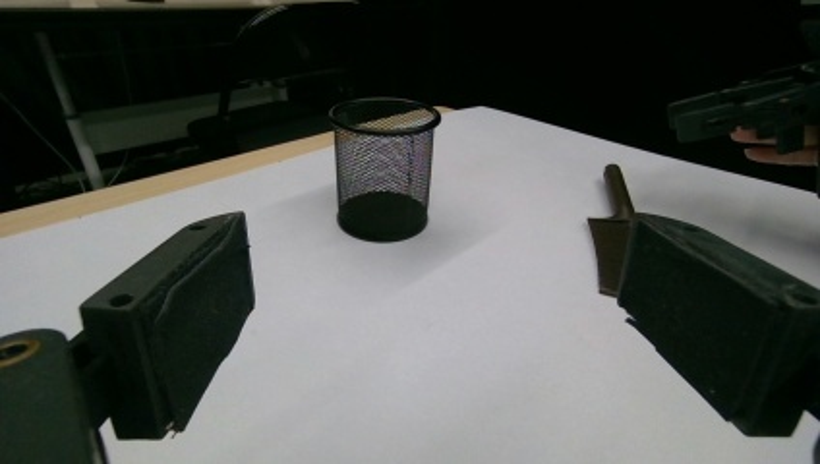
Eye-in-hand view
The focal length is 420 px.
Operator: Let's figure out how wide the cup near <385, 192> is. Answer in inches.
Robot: About 3.0in.
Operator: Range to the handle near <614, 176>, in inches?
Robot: 17.4in or so.
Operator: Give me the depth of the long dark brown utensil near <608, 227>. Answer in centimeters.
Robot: 38.3cm, roughly.
